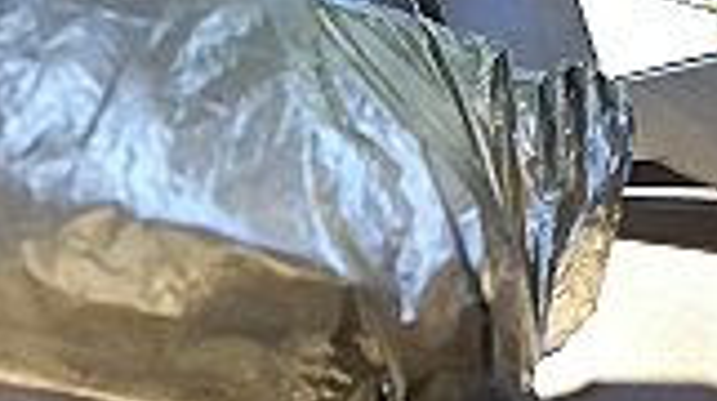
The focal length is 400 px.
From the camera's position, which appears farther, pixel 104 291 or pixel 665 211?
pixel 665 211

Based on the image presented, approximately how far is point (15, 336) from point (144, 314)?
0.03 metres

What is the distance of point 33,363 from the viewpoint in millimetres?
96

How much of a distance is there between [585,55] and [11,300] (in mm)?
665

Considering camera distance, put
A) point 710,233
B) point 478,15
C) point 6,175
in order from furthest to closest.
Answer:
1. point 478,15
2. point 710,233
3. point 6,175

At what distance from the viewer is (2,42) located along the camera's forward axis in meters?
0.09

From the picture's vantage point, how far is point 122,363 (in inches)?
3.89

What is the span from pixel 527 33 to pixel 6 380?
59.2 cm

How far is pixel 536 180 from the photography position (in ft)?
0.44

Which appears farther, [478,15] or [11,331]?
[478,15]

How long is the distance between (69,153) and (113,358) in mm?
49

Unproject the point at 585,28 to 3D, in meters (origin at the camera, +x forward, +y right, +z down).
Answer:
(0.591, 0.336, -0.254)

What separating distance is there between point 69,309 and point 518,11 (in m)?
0.59

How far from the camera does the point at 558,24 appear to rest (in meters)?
0.58

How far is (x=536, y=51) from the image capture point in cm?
52.6

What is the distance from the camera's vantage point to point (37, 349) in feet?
0.31

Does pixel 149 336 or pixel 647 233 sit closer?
pixel 149 336

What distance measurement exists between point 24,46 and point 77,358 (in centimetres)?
7.5

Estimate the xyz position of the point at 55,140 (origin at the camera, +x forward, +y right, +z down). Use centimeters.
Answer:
(9.2, -6.8, -1.3)

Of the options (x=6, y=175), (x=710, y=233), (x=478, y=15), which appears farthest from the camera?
(x=478, y=15)

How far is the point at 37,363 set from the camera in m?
0.10

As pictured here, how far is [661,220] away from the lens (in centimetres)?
18.2

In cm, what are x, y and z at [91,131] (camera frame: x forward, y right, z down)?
(9.3, -6.1, -1.6)
